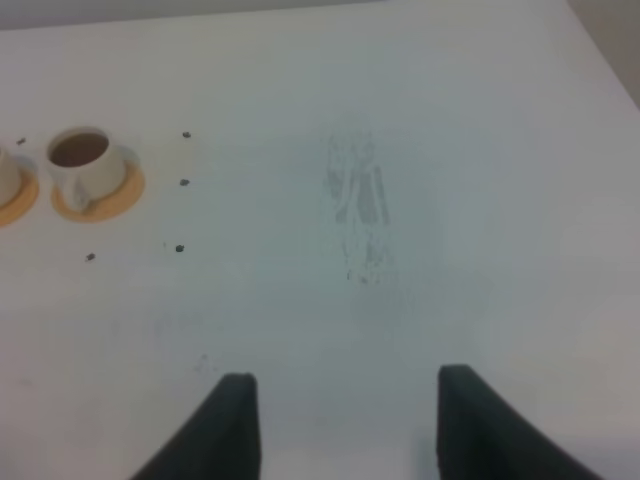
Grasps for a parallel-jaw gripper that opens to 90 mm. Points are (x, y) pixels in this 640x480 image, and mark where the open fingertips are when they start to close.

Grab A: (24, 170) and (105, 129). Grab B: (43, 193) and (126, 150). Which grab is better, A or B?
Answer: B

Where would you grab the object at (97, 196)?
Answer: [[43, 193], [137, 159]]

